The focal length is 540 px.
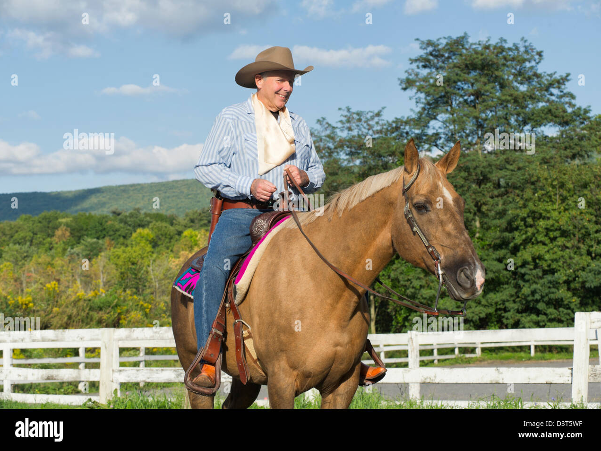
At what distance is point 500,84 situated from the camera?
36.0 meters

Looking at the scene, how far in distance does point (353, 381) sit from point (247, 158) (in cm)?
195

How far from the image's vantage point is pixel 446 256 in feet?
10.7

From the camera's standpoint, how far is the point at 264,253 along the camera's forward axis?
4.09 m

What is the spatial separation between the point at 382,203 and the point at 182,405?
15.5ft

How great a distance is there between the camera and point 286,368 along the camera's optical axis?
12.0ft

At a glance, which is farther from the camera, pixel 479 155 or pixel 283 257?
pixel 479 155

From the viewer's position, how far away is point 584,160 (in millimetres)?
35817

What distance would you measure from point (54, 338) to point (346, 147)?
2619 cm

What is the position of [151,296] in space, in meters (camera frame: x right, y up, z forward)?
(-6.73, -3.21, 24.49)

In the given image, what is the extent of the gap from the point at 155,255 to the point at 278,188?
71.1 metres

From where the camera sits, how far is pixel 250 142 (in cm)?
450

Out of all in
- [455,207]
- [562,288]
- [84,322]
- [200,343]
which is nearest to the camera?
[455,207]

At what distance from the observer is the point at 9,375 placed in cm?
1118

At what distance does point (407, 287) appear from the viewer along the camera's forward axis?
33.6 m

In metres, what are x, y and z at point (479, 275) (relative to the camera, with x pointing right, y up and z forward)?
(1.03, -0.29, 3.13)

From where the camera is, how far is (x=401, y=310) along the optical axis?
3534 cm

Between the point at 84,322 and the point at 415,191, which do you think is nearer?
the point at 415,191

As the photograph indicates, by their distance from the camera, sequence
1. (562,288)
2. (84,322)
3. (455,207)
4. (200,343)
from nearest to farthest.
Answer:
(455,207), (200,343), (84,322), (562,288)

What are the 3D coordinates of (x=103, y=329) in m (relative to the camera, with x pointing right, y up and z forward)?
(-3.76, -1.99, 10.35)

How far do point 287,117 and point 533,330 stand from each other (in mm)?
11337

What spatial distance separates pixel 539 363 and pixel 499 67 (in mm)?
21415
